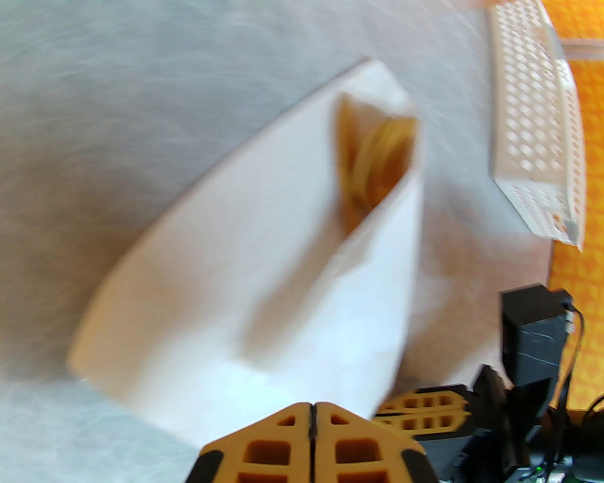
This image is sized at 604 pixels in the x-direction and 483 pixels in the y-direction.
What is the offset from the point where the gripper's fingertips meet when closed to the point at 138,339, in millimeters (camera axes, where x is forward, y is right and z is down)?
(14, -58, -12)

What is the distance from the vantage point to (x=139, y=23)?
85mm

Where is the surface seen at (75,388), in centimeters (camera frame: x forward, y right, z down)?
(9.0, -9.1, 5.5)

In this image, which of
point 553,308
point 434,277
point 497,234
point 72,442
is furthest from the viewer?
point 497,234

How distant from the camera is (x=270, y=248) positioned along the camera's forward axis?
0.133 meters

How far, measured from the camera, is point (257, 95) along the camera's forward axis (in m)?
0.120

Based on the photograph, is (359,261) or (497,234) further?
(497,234)

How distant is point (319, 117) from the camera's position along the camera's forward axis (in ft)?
0.452

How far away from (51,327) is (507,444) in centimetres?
23.5

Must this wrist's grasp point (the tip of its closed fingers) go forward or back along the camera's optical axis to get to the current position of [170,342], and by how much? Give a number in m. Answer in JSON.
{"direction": "forward", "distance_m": 0.021}

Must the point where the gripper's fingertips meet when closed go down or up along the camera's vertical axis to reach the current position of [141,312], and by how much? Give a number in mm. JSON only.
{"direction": "up", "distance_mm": 23}

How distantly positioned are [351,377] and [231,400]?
7.1 cm

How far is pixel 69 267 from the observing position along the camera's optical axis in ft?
0.289

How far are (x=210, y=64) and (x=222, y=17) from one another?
0.026 m

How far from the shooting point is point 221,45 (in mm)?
106

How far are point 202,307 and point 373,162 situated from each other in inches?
3.94

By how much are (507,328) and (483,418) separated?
0.203 ft

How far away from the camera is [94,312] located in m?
0.095

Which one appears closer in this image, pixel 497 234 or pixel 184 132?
pixel 184 132

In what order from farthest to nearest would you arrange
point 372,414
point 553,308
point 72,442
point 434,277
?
1. point 434,277
2. point 372,414
3. point 553,308
4. point 72,442

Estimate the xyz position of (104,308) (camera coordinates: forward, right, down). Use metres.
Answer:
(0.097, -0.072, 0.021)

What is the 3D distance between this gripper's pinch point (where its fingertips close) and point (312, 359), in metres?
0.064

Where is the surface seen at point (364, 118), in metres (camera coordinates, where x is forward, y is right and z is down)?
(0.153, 0.032, -0.070)

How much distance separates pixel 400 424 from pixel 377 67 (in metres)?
0.211

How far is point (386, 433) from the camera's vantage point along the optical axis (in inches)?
2.64

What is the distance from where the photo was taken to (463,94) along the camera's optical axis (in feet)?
0.693

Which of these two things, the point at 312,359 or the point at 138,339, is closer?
the point at 138,339
